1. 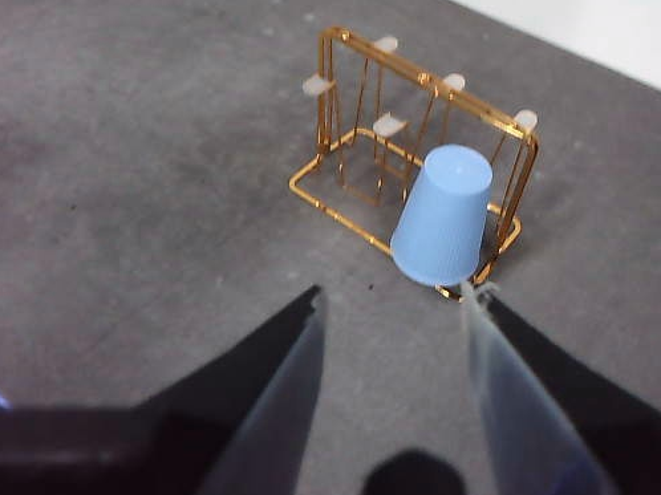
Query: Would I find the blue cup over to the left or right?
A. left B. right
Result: B
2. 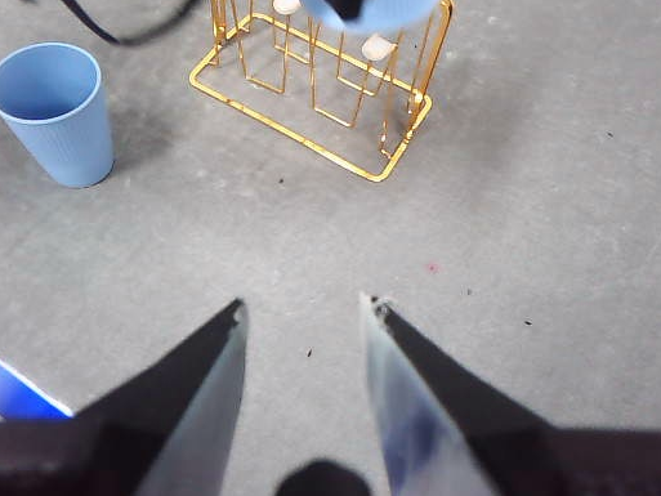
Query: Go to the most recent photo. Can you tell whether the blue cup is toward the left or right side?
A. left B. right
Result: A
